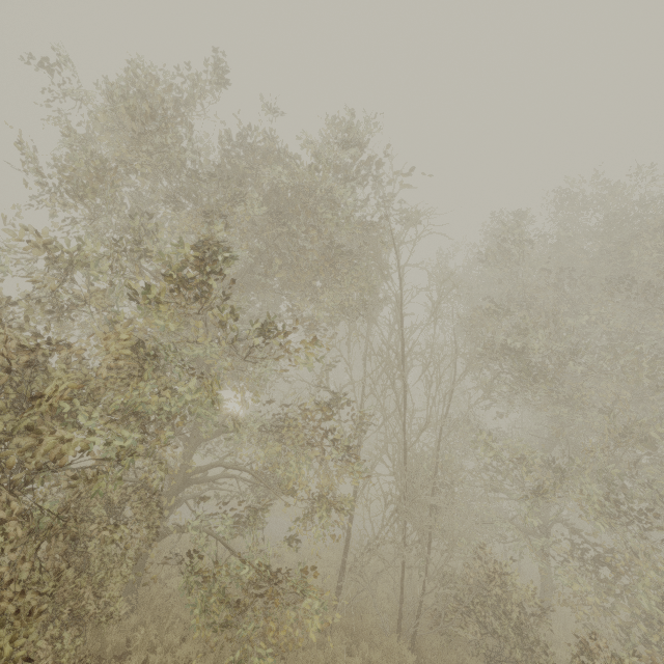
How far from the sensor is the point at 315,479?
23078 mm

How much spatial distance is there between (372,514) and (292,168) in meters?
20.3

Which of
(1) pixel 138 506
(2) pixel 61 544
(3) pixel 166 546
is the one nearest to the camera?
(2) pixel 61 544

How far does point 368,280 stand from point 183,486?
6.88 meters

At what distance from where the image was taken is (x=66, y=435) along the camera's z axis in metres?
3.83

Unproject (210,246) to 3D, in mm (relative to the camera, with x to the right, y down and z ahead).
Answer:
(-1736, -1219, 4727)

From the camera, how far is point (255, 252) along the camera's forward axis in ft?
29.3

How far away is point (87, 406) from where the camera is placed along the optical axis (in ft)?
14.3

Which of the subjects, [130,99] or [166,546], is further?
[166,546]

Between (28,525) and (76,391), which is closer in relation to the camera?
(28,525)

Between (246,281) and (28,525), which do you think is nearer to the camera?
(28,525)

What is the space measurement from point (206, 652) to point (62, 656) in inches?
112

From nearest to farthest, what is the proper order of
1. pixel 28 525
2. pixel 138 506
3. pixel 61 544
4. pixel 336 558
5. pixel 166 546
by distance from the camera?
pixel 28 525 → pixel 61 544 → pixel 138 506 → pixel 166 546 → pixel 336 558

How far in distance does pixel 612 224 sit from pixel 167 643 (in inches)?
647

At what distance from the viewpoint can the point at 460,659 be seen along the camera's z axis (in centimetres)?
783

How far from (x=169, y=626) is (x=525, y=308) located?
39.8 feet

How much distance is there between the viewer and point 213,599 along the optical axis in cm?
602

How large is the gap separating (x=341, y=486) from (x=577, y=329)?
1850 centimetres

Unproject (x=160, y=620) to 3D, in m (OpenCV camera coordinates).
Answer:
(-3.72, 6.27, 7.20)

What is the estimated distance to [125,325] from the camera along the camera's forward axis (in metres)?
4.07

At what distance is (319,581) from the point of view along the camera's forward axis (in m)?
10.0

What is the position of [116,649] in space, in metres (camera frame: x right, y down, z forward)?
(-4.16, 6.15, 6.42)

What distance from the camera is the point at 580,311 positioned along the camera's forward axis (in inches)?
382
